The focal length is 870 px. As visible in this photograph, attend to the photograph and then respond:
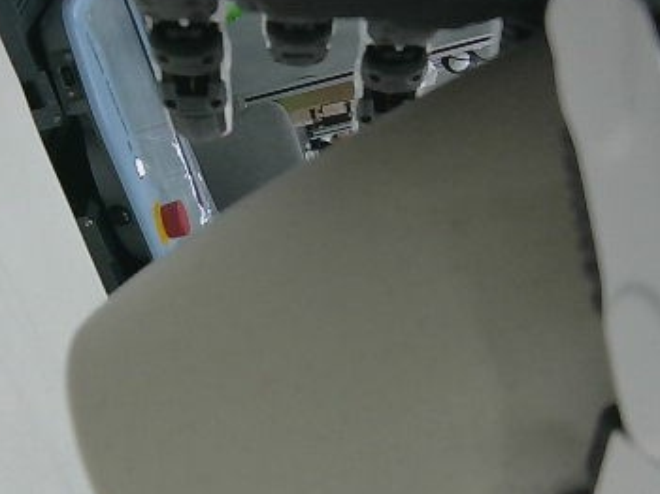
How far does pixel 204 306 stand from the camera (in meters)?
0.12

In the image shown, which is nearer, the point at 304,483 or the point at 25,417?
the point at 304,483

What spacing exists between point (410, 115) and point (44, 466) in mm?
339

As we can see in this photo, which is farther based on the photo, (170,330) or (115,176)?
(115,176)

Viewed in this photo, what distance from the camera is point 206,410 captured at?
0.12 meters

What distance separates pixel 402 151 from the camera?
11.5 centimetres

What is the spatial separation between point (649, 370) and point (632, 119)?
0.02 meters

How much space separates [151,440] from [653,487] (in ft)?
0.22

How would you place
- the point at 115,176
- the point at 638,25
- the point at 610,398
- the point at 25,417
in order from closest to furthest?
the point at 638,25 < the point at 610,398 < the point at 25,417 < the point at 115,176

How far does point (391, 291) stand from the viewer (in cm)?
10.9

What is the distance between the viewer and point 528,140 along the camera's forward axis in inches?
4.26

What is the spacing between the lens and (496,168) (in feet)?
0.36

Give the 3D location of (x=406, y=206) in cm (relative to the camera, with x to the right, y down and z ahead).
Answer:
(1.0, -0.5, 11.1)

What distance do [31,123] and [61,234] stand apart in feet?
0.21

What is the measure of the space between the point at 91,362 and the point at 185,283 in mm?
20

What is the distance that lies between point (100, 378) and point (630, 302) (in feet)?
0.25

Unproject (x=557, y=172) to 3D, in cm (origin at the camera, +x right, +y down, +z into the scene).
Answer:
(2.7, -0.9, 10.6)

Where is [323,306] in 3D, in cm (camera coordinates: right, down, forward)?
(-0.1, 0.8, 11.2)

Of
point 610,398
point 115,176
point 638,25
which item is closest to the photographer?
point 638,25

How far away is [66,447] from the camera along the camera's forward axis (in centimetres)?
43.2

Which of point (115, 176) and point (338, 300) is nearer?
point (338, 300)

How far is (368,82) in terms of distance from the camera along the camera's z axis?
180mm

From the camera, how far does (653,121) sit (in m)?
0.07
